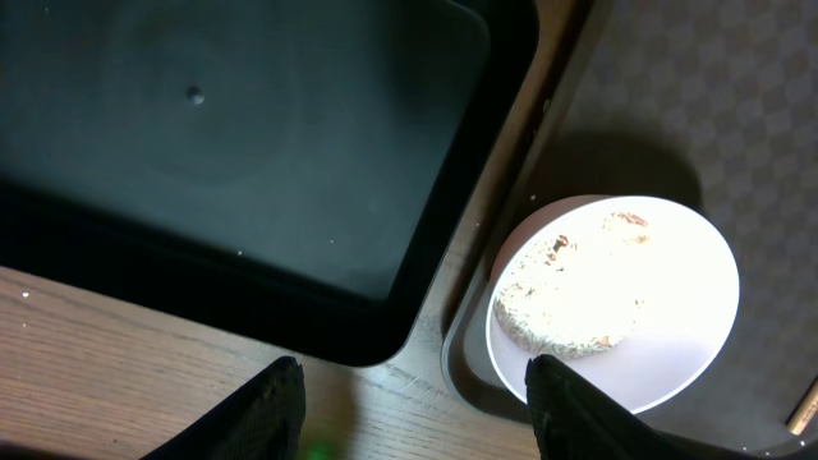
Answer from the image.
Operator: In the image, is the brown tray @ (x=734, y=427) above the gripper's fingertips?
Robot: No
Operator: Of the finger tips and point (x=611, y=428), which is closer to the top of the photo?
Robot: The finger tips
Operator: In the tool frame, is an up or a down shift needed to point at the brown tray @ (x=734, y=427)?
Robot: Down
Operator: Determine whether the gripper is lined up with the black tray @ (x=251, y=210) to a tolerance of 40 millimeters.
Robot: No
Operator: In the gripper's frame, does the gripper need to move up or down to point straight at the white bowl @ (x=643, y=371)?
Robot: Down
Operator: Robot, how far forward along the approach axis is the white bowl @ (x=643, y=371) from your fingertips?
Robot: 100 millimeters
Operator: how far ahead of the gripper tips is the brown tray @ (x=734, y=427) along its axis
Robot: 126 millimeters
